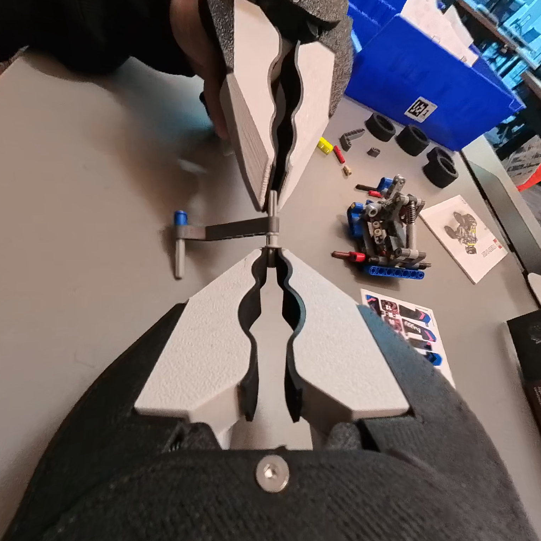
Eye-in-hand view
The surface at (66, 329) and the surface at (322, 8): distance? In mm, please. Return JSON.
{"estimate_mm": 216}

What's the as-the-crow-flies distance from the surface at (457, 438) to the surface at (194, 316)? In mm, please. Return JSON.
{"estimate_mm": 73}

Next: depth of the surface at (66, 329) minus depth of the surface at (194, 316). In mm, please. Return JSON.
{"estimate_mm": 44}

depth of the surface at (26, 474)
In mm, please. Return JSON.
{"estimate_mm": 105}

